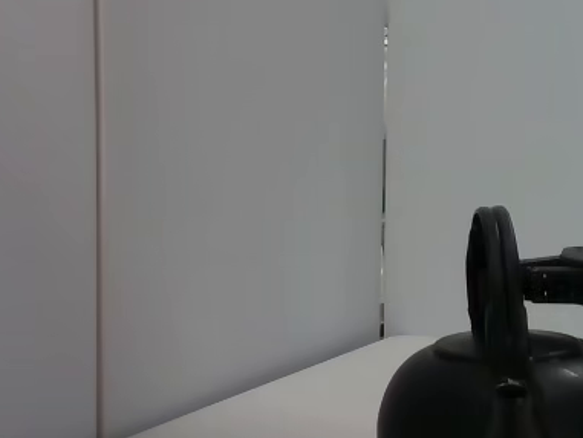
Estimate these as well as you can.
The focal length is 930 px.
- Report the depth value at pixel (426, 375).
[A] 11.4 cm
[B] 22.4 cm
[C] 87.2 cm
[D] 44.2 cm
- [D] 44.2 cm
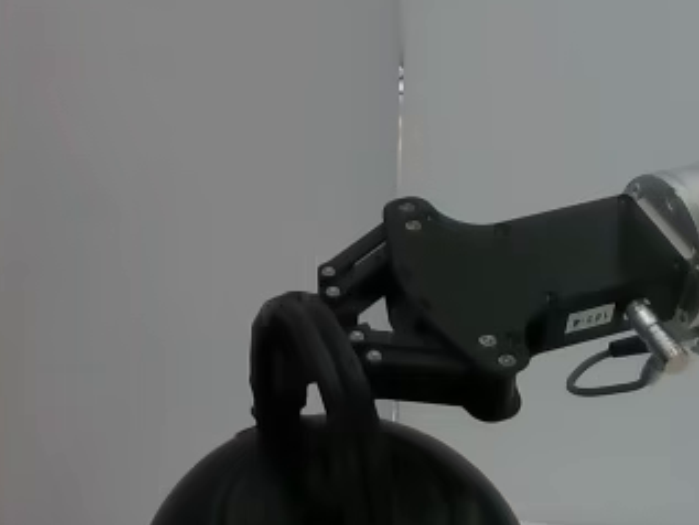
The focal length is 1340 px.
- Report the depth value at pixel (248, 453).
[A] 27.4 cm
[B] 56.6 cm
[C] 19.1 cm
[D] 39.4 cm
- [D] 39.4 cm
